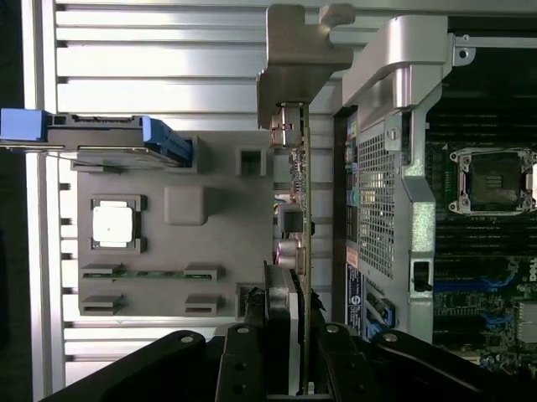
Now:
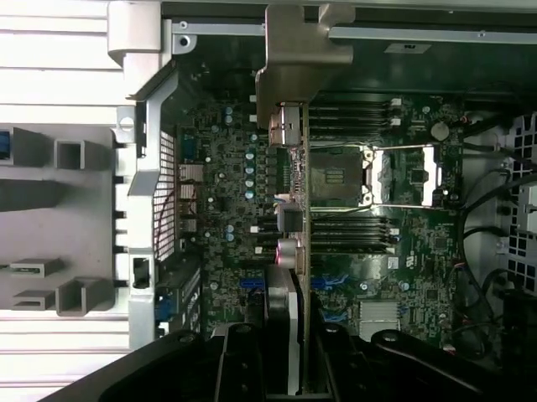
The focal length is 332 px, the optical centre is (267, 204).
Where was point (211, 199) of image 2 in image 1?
hidden
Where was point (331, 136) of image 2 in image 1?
[491, 142]
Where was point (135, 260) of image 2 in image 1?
[416, 263]
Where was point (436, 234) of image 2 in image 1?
out of view
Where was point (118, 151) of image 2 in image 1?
[278, 157]
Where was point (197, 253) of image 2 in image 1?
hidden
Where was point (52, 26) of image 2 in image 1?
[214, 36]
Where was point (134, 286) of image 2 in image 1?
[413, 288]
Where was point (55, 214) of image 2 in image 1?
[217, 221]
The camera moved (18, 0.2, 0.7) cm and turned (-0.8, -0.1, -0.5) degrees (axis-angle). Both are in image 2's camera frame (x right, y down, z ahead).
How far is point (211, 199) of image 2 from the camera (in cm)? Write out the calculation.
In image 1: hidden, so can't triangulate
Estimated depth ≈ 34.3 cm
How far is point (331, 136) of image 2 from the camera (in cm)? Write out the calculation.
In image 1: (491, 142)
Lens distortion: small
Without the rotation = (491, 142) rotated by (0.8, 0.1, 0.5) degrees = (493, 139)
Parallax in x = 493 - 331 = 162 px
Pixels from centre = 493 - 267 = 226 px
Depth = (focal length * move right - pixels from centre * move ahead) / parallax = (332 * 18 - 226 * 0.7) / 162 = (5976 - 158.2) / 162 = 5817.8 / 162 = 35.9 cm
